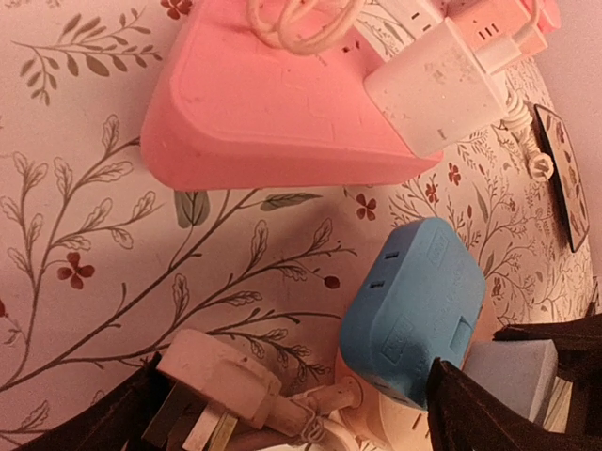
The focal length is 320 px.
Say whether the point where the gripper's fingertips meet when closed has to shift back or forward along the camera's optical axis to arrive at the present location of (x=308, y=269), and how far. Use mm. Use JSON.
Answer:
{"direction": "forward", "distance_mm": 38}

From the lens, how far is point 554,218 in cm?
33.0

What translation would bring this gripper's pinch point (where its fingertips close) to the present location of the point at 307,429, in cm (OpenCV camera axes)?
(0.3, 2.0, 0.0)

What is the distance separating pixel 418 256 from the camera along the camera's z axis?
0.103 m

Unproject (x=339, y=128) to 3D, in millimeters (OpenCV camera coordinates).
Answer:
(13, -29, 97)

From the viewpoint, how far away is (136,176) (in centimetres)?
10.3

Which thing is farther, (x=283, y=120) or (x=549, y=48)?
(x=549, y=48)

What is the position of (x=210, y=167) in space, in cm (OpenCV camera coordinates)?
(-2.3, -1.4, 7.9)

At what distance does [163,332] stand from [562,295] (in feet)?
1.482

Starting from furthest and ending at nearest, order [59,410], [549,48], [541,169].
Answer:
[549,48] > [541,169] > [59,410]

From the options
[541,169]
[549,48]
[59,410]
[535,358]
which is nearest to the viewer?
[59,410]

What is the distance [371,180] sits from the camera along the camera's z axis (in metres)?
0.139

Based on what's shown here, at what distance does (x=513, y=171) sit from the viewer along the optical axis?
0.267 m

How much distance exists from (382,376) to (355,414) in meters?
0.038

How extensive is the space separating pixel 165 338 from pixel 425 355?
0.089m

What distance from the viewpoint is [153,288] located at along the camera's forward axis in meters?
0.100

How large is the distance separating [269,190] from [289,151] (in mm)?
47

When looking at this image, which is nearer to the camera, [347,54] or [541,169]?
[347,54]

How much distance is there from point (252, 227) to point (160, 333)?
0.053 metres

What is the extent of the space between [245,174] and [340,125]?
0.112 ft

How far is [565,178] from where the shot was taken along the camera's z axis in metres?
0.386

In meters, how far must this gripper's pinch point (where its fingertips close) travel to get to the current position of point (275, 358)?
0.026

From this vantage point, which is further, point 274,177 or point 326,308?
point 326,308

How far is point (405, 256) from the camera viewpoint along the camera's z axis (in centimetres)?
10.1

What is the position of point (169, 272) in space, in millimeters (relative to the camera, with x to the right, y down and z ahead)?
(-44, 18, 104)

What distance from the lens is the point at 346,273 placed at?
14.2cm

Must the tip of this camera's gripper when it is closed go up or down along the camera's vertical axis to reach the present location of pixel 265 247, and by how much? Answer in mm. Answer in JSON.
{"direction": "up", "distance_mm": 41}
